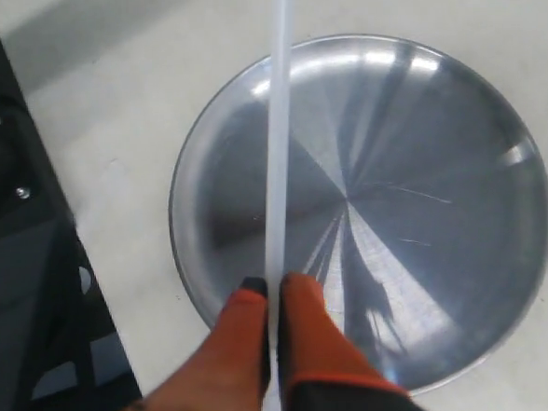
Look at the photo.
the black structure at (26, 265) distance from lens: 36.0 centimeters.
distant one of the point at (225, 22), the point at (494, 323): The point at (225, 22).
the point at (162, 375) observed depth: 32.7 centimeters.
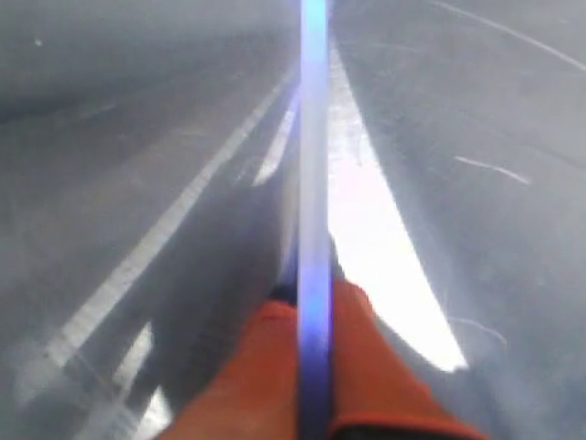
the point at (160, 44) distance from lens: 15.0 centimeters.
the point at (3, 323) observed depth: 14.3 centimeters.
